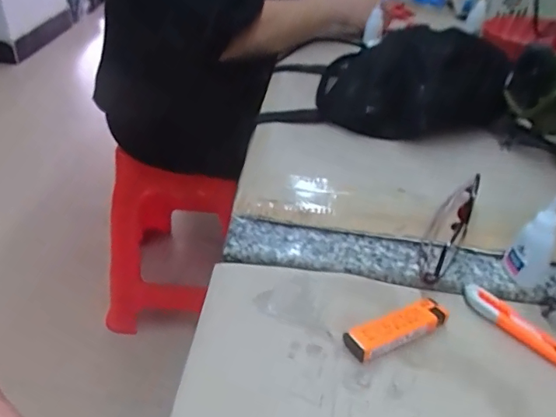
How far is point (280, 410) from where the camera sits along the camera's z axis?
0.317 m

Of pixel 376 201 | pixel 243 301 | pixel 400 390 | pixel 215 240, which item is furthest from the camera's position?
pixel 215 240

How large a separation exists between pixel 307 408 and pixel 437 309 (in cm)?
12.8

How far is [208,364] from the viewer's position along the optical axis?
0.339 m

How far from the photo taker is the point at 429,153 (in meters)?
0.563

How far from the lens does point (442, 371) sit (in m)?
0.350

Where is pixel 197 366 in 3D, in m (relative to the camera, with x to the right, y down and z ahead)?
(-0.054, 0.105, 0.335)

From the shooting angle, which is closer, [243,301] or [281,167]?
[243,301]

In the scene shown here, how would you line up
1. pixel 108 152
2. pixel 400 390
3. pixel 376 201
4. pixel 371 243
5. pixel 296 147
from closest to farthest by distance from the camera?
1. pixel 400 390
2. pixel 371 243
3. pixel 376 201
4. pixel 296 147
5. pixel 108 152

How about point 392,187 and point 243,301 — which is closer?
point 243,301

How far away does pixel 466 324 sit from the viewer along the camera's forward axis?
38.9 centimetres

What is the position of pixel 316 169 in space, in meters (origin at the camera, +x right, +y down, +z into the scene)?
(0.039, -0.040, 0.521)

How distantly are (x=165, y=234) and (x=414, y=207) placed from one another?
118.7cm

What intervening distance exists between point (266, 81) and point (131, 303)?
662 mm

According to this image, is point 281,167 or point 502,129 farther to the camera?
point 502,129

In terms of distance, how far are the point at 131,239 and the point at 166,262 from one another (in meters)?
0.541

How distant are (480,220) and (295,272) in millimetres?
180

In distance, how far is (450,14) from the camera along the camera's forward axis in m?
1.002

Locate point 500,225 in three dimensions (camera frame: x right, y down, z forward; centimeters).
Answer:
(19.9, 1.5, 45.7)

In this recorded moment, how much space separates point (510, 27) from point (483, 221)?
0.573m

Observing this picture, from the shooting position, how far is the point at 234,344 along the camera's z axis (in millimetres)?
353

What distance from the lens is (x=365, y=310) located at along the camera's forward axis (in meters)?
0.380

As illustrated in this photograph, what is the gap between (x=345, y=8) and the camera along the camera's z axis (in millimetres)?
773
